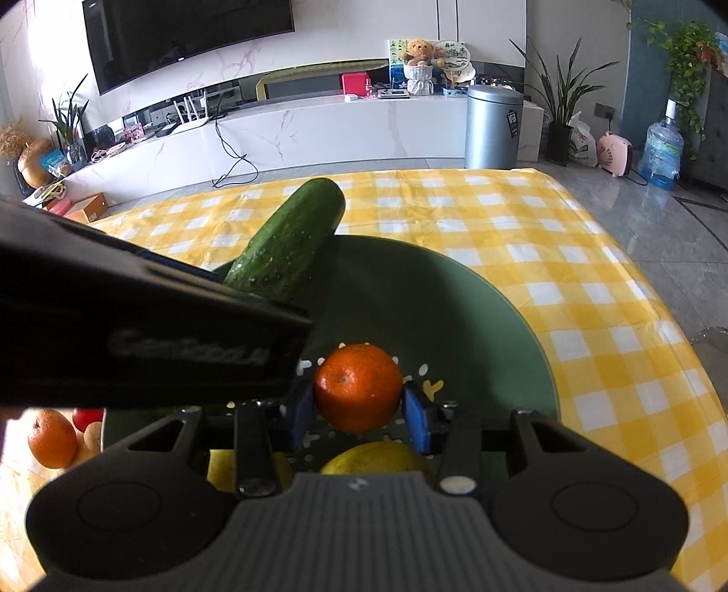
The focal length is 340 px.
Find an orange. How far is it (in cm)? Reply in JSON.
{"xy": [358, 387], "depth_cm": 12.9}
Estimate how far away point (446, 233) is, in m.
0.34
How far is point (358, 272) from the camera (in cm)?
20.3
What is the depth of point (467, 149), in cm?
138.9
